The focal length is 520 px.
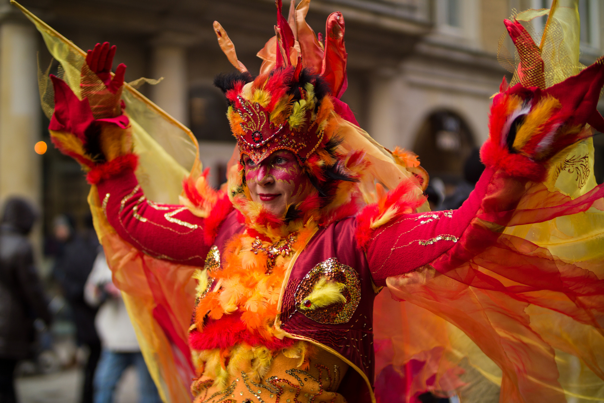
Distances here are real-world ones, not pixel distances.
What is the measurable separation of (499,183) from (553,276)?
346 mm

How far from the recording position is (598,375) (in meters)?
1.66

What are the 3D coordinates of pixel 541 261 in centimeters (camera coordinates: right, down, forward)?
(70, 17, 151)

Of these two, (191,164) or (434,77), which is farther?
(434,77)

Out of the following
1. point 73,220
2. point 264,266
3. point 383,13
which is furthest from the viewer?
point 383,13

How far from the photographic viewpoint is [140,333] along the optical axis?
2465 millimetres

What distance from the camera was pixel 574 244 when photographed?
5.52ft

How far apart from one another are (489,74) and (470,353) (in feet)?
34.1

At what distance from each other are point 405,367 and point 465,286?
70cm

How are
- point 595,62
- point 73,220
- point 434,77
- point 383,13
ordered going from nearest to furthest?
1. point 595,62
2. point 73,220
3. point 383,13
4. point 434,77

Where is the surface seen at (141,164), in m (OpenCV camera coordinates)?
(-0.78, -0.18, 2.54)

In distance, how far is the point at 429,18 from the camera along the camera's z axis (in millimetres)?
10078

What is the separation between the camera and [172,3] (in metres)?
6.80

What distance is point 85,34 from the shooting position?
6.75 meters

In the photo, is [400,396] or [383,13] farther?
[383,13]

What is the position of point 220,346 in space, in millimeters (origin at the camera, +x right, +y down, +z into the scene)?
(-294, 519, 1864)

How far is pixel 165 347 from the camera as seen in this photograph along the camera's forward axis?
8.09ft

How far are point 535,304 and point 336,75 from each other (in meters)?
1.07

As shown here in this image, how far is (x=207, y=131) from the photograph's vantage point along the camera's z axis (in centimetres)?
812

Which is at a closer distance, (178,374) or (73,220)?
(178,374)

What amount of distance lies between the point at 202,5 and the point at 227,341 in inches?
240

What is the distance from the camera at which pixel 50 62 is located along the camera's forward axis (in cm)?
232

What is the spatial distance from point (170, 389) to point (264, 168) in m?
1.27
